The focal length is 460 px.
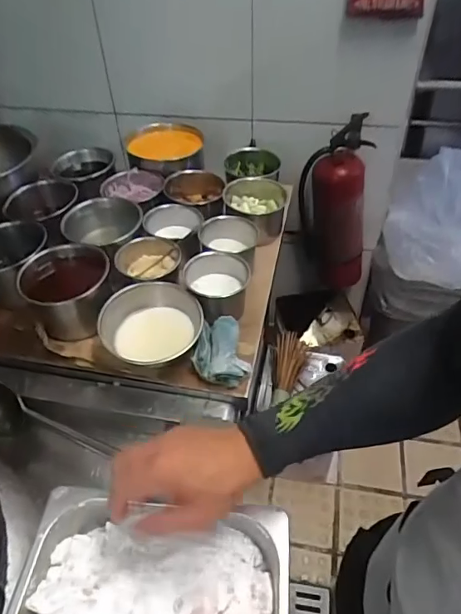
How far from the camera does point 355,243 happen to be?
1.390 m

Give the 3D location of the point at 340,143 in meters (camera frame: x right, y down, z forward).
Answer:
(0.253, -0.377, 1.073)

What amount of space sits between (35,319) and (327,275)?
3.013 feet

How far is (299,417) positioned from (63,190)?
0.797 meters

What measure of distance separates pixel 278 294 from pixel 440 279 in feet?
1.589

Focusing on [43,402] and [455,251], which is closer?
[43,402]

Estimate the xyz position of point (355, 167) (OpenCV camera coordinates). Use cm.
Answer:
(30.7, -34.3, 113.6)

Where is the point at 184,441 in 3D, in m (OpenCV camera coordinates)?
(-0.043, 0.126, 0.435)

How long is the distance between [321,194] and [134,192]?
47.5 centimetres

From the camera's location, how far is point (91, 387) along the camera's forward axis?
0.789 m

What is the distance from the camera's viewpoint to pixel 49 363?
0.800 meters

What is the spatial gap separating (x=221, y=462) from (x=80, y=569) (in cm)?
19.8

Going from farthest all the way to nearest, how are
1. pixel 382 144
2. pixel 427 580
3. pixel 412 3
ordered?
pixel 382 144, pixel 412 3, pixel 427 580

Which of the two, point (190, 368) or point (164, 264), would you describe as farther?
point (164, 264)

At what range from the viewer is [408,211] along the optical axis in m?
1.224

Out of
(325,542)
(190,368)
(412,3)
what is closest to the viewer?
(190,368)

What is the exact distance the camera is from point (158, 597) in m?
0.444

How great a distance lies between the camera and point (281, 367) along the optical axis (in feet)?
4.304

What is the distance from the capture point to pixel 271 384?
4.222ft

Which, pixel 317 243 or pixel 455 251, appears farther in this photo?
pixel 317 243

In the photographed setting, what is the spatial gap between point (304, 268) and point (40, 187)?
0.789 metres

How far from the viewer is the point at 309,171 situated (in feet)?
3.696

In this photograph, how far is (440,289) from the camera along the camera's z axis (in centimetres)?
126.3
